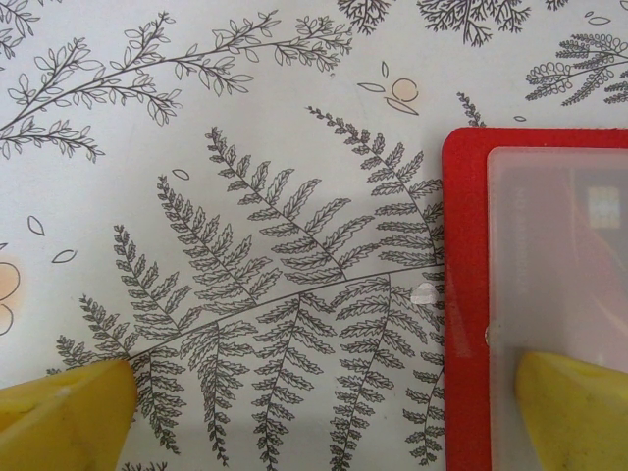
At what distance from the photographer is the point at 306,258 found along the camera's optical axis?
0.104m

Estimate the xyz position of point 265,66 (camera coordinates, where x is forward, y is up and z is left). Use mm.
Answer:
(111, 50, 15)

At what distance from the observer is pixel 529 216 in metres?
0.100

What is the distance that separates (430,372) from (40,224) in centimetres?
11.4

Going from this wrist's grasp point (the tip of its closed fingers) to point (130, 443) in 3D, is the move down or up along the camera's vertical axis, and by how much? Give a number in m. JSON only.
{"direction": "down", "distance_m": 0.019}

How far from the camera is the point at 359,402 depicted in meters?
0.098

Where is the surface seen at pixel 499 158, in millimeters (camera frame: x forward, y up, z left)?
(100, 20, -48)

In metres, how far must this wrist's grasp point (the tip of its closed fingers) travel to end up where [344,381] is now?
0.008

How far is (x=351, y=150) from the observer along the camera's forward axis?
108 mm

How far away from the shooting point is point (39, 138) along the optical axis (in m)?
0.109

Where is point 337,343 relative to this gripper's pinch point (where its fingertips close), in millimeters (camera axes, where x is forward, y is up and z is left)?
(7, 6, -3)

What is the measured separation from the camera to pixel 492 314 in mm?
98

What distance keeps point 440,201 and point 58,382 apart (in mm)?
101

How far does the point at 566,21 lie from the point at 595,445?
0.113 meters

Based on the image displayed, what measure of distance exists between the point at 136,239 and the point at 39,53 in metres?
0.065

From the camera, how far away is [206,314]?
10.2 centimetres

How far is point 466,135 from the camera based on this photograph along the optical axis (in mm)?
101

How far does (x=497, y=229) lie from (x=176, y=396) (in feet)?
0.311

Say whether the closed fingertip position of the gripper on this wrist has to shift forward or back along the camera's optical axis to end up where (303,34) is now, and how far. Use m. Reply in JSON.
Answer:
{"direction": "forward", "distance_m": 0.019}

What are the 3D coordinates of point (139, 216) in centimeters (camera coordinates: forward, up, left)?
(10.6, 0.6, 4.9)

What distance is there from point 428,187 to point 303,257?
1.55 inches

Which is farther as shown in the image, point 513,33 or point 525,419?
point 513,33

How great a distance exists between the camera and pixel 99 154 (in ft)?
0.355
